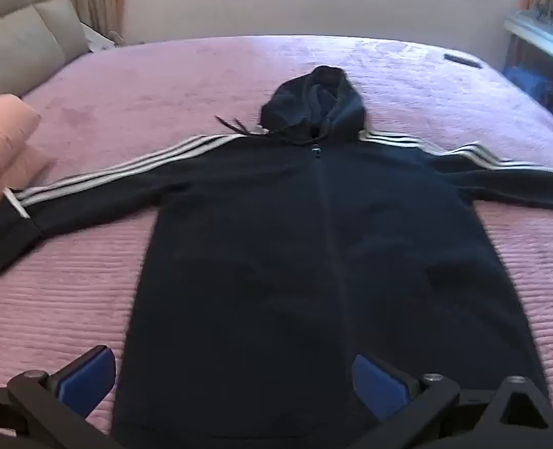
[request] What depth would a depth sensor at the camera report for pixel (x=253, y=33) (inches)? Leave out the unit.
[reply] 84.5
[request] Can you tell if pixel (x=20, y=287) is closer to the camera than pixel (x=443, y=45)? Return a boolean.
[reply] true
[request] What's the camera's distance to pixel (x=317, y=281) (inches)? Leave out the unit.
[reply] 18.9
